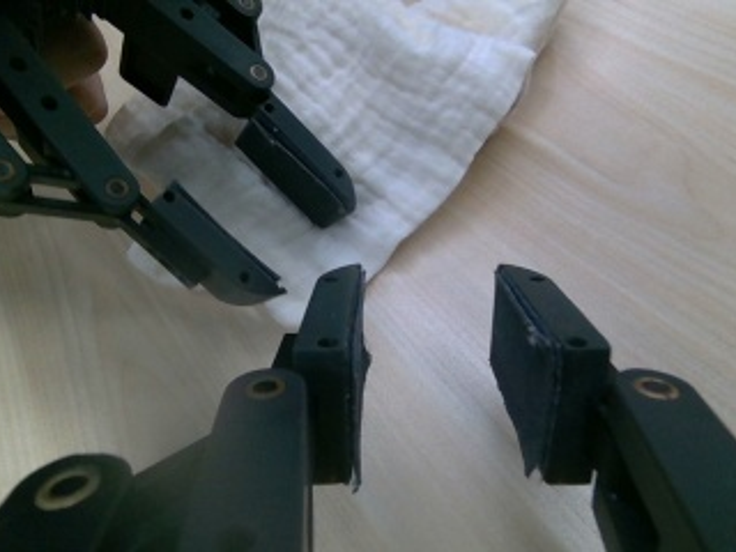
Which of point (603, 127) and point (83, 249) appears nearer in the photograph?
point (603, 127)

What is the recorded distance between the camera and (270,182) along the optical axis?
16.5 centimetres

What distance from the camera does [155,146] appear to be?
17.2 centimetres

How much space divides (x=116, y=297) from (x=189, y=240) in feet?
0.246

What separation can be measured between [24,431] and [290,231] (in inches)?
4.17

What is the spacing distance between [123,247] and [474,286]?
0.447 feet

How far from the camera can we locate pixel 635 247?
0.476ft

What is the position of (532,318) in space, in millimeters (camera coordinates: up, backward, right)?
(-7, -81, 27)

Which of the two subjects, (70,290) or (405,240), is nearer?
(405,240)

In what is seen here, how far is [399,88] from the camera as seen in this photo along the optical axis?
16.1 cm

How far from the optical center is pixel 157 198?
12.6 centimetres

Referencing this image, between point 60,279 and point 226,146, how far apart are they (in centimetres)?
8.8

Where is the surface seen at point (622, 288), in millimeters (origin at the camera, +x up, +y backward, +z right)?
(-4, -139, 72)

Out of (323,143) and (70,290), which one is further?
(70,290)

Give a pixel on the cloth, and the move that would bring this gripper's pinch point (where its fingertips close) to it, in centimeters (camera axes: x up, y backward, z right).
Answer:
[405,104], offset (6.1, -4.8, -0.1)

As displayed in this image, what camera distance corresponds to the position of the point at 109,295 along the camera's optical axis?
0.185m

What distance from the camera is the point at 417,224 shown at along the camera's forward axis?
0.520 feet

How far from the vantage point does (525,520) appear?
0.114 m
